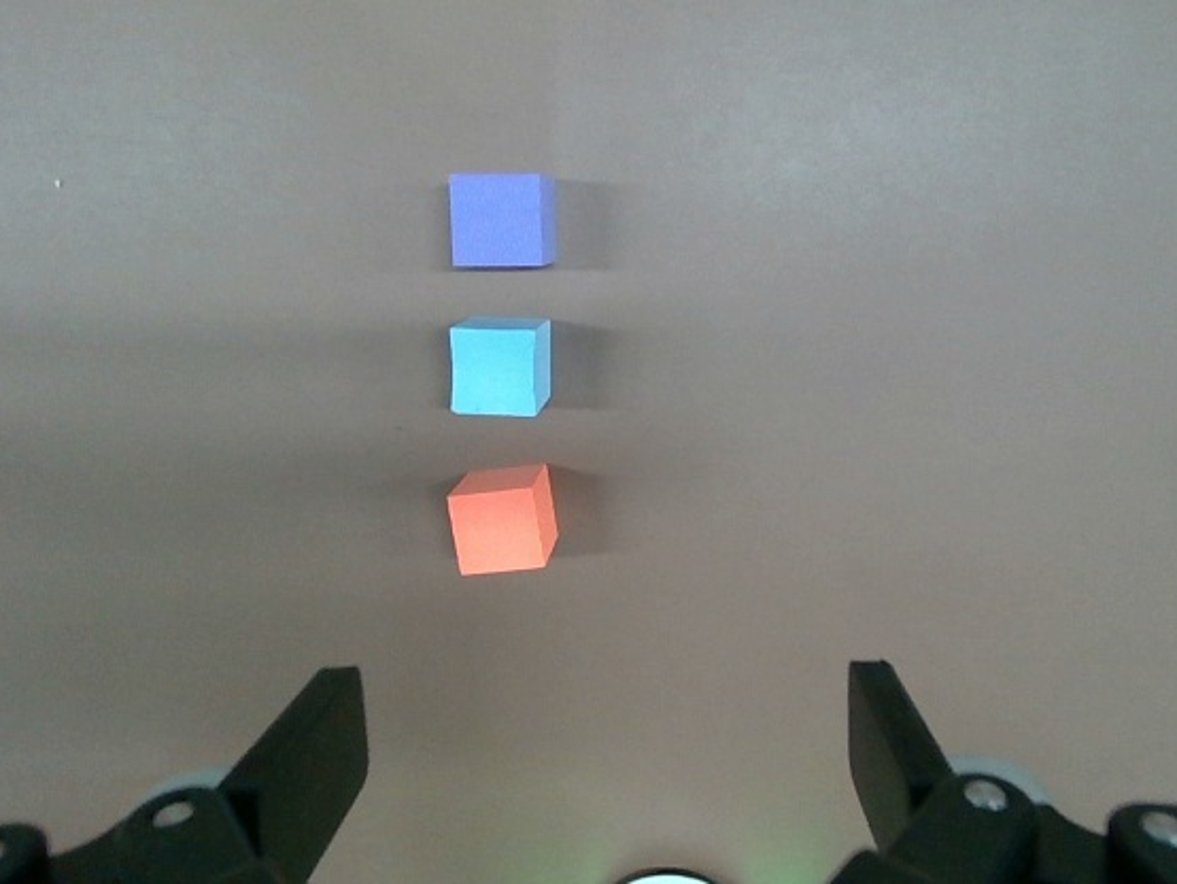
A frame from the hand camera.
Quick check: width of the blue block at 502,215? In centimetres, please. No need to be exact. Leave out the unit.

7

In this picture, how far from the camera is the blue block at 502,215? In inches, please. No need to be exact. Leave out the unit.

21

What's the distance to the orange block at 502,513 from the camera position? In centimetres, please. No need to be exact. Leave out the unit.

58

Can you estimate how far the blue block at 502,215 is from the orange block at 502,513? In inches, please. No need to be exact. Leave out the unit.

8

